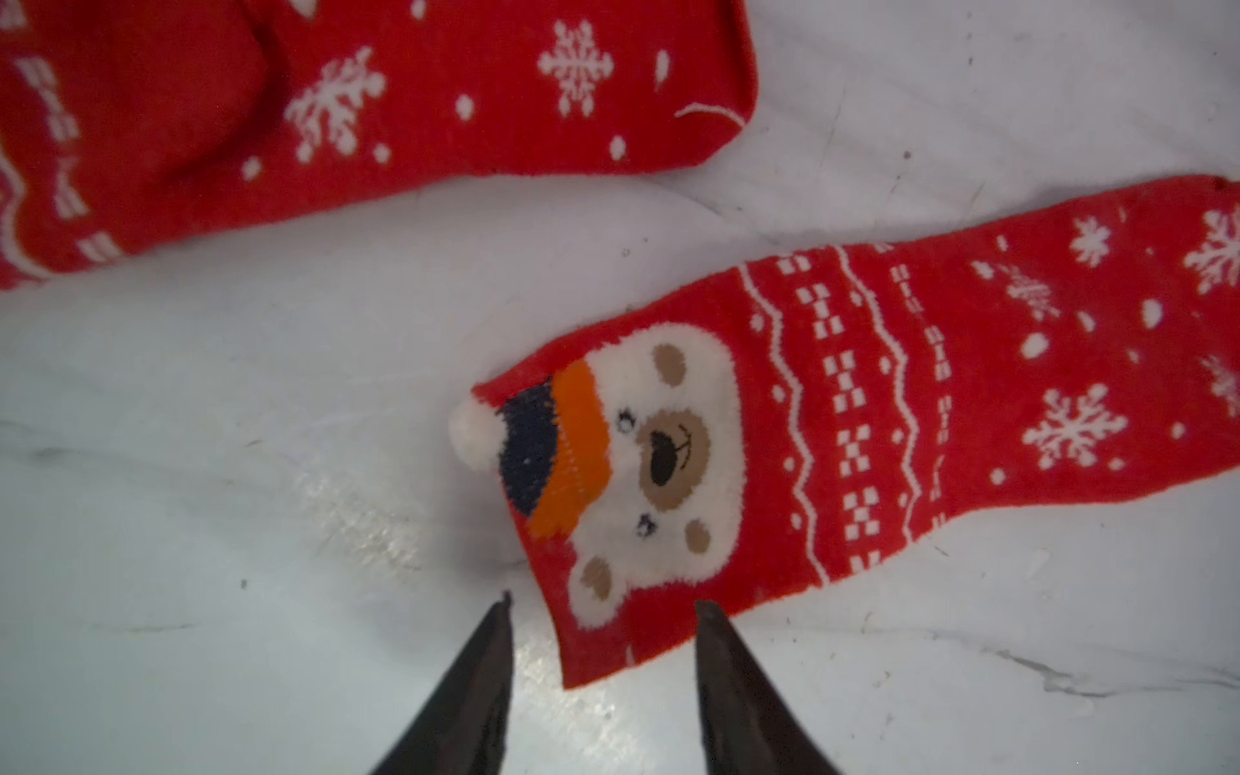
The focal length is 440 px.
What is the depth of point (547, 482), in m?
0.09
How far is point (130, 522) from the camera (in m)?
0.09
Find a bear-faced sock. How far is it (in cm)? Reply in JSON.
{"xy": [873, 415], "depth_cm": 10.5}
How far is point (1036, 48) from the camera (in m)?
0.12
